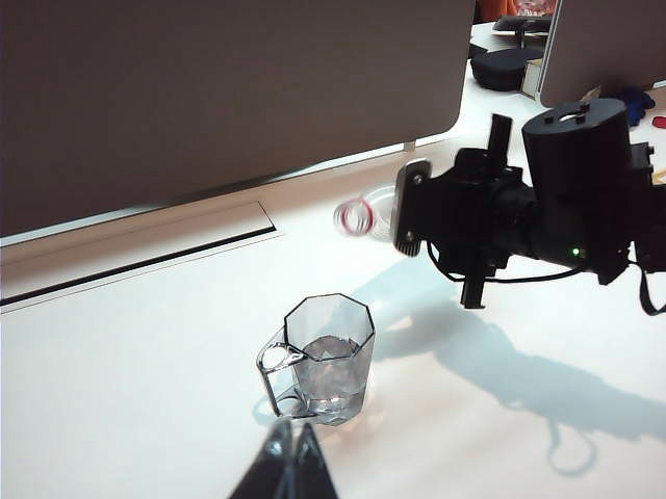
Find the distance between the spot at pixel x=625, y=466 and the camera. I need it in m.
0.409 m
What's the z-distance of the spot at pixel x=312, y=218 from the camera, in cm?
72.4 cm
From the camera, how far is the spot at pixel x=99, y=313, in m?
0.573 m
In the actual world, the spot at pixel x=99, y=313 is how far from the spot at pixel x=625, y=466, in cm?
57.4 cm
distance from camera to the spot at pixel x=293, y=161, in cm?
79.2 cm
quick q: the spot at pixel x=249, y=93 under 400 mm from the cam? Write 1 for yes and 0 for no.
0
